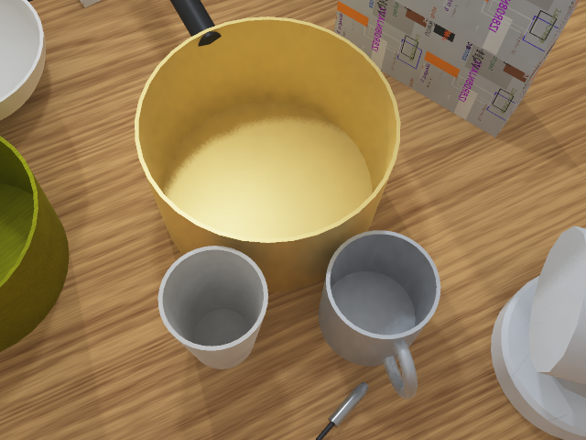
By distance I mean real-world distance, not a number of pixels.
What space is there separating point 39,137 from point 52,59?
0.091 m

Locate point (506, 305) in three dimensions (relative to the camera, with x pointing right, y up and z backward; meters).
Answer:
(0.173, -0.069, -0.553)

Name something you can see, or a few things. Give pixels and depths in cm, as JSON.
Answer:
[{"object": "mug", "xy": [379, 302], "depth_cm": 57.1}, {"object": "pot", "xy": [266, 141], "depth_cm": 63.4}, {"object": "plug", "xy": [345, 408], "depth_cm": 52.8}]

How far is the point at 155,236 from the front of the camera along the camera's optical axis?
0.594 m

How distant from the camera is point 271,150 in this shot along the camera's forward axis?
630 millimetres

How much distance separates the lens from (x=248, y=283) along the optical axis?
0.502m

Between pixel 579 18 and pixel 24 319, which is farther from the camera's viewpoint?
pixel 579 18

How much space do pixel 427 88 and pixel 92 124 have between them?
32.0 centimetres

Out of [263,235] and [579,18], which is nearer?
[263,235]

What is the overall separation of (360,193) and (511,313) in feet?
0.546

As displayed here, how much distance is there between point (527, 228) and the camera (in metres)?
0.609

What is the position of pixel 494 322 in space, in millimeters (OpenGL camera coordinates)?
(169, -86, -571)

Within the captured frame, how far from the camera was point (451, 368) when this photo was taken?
1.816ft

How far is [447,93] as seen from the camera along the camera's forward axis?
0.642 meters

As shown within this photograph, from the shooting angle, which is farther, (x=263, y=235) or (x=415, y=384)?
(x=263, y=235)

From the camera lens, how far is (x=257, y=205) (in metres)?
0.605

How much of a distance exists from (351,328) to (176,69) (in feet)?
0.824

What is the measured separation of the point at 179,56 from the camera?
1.787 ft
